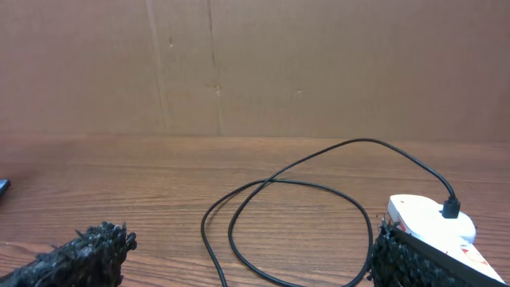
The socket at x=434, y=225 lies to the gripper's right.
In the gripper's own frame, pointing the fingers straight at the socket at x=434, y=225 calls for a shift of 19.7 centimeters to the right and 12.7 centimeters down.
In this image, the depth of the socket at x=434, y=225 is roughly 27.9 centimeters.
